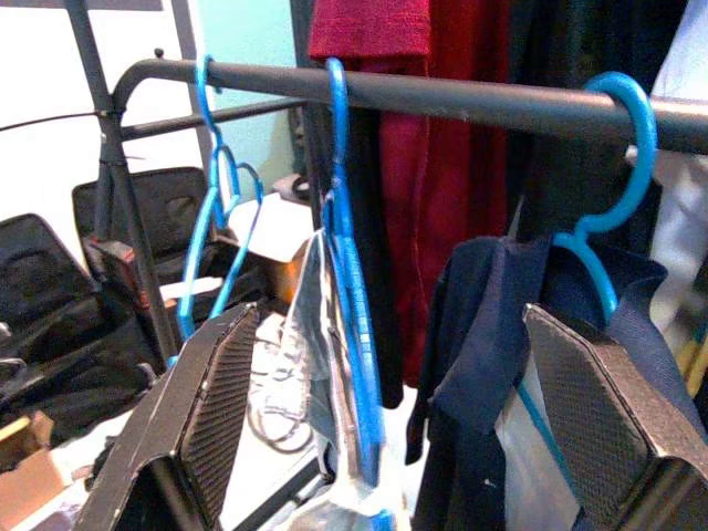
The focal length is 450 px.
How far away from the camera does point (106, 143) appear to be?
0.46 m

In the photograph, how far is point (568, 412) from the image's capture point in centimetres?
9.1

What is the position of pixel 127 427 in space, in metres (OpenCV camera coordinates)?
(-0.037, 0.027, 0.072)

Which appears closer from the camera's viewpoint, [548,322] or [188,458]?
[188,458]

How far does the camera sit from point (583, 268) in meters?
0.24

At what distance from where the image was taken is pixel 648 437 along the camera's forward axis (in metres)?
0.07

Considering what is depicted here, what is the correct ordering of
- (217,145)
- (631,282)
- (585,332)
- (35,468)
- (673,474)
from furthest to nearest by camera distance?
(35,468) > (217,145) > (631,282) > (585,332) > (673,474)

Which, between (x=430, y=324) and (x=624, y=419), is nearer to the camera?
(x=624, y=419)

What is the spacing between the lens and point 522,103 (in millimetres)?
208

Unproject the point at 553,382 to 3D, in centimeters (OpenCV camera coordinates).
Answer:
(4.5, 2.7, 9.9)

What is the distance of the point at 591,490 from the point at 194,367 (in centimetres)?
7.6

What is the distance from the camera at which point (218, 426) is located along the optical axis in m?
0.08

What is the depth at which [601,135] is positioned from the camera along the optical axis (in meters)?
0.19

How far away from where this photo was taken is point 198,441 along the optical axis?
7.3 centimetres

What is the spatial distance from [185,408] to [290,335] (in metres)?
0.28

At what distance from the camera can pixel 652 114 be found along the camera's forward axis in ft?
0.57

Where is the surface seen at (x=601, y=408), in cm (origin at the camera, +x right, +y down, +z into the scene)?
(4.4, 2.6, 7.9)

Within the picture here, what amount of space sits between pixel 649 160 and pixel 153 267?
0.52 m

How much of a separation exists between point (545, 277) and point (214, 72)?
0.26 meters

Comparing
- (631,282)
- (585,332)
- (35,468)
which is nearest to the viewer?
(585,332)

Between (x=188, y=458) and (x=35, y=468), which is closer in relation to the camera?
(x=188, y=458)

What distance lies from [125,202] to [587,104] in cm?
46.1
